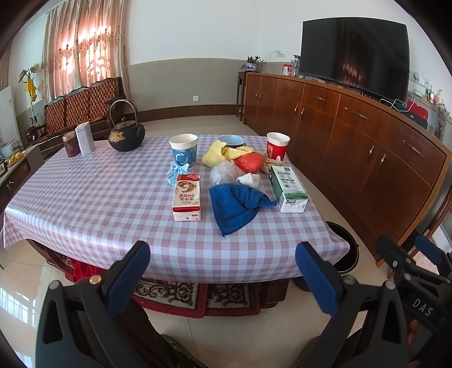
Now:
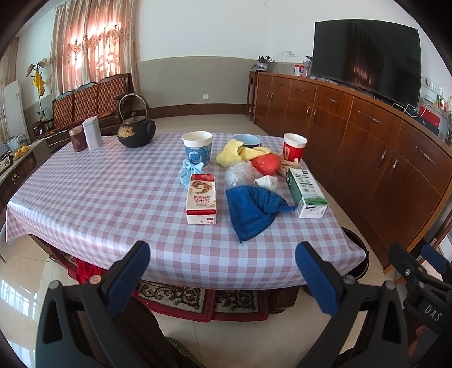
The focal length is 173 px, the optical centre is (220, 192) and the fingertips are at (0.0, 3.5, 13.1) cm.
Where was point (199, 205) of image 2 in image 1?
[184, 202]
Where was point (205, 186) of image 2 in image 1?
[190, 185]
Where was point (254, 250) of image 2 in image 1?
[236, 243]
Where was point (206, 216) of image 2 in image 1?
[191, 212]
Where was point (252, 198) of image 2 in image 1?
[234, 195]
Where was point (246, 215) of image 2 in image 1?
[228, 211]
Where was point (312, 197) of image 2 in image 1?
[293, 192]
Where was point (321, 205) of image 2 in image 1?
[301, 200]
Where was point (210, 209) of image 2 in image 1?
[194, 206]
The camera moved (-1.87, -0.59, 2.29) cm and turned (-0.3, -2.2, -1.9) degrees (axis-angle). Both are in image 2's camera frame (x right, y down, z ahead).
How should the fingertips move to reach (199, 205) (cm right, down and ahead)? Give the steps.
In image 1: (184, 202)
Lens distortion: small
Corrected for the turn = (184, 202) rotated by (0.3, 2.2, 1.9) degrees = (191, 200)
Disparity in x = 191 - 199 = -8 px, too small to triangulate
Estimated depth ≈ 28.7 cm
Right of the camera ≈ -3.5 cm
Down from the camera ≈ 2.0 cm
From the fingertips = (right, down, depth) - fingertips = (-3.5, 2.0, 28.7) - (0.0, 3.5, 13.1) = (-3.5, -1.5, 15.6) cm
Is that point where the fingertips would close? no
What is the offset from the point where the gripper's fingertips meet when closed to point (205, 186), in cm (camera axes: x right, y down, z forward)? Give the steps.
In image 1: (190, 185)
Lens distortion: small
Corrected for the turn = (190, 185) rotated by (0.3, 2.2, 1.9) degrees = (197, 183)
Disparity in x = 197 - 205 = -8 px, too small to triangulate
Estimated depth ≈ 33.4 cm
Right of the camera ≈ -3.0 cm
Down from the camera ≈ -1.3 cm
From the fingertips = (right, down, depth) - fingertips = (-3.0, -1.3, 33.4) - (0.0, 3.5, 13.1) = (-3.0, -4.8, 20.3) cm
Is that point where the fingertips would close? no
